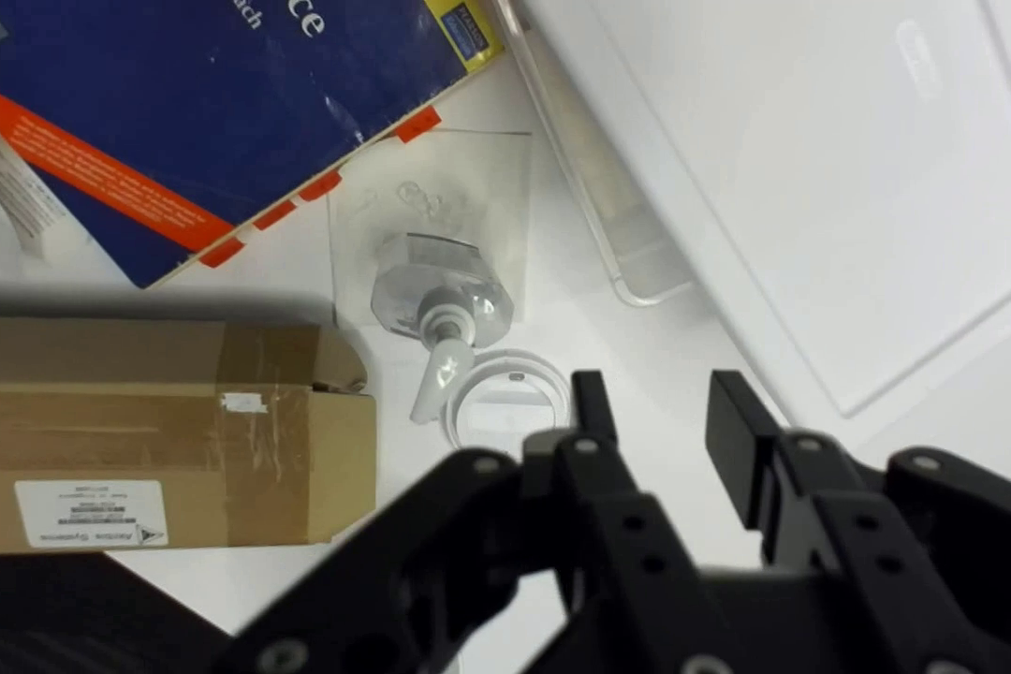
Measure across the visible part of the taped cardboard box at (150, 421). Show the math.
Physical size ≈ 14.2 cm
Edges: (150, 321), (150, 547)
Size in the image = 547 − 321 = 226 px
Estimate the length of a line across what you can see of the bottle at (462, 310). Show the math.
Physical size ≈ 5.9 cm
Edges: (397, 334), (506, 295)
Size in the image = √((506 − 397)² + (334 − 295)²) = 116 px
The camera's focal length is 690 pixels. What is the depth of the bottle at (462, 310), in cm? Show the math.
Distance from the camera = focal length × physical size ÷ size in the image = 690 × 5.9 ÷ 116 = 35.1 cm
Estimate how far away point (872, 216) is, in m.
0.351
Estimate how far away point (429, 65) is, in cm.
36.7
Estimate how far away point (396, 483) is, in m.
0.496
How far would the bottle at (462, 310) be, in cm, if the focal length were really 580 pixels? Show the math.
Distance from the camera = focal length × physical size ÷ size in the image = 580 × 5.9 ÷ 116 = 29.5 cm
